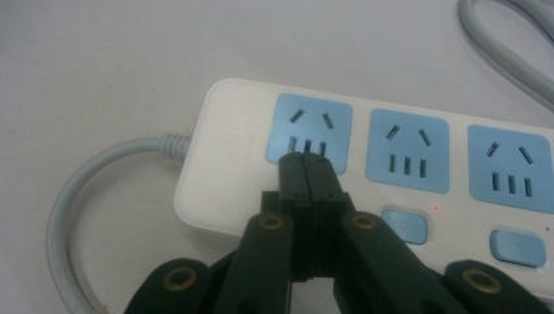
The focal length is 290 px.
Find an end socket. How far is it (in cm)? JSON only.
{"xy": [314, 134], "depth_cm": 12.3}
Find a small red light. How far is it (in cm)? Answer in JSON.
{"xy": [435, 209], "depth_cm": 11.1}
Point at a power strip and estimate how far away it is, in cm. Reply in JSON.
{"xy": [225, 162], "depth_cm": 11.9}
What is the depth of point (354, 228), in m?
0.068
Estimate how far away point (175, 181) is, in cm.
14.6
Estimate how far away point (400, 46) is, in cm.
17.5
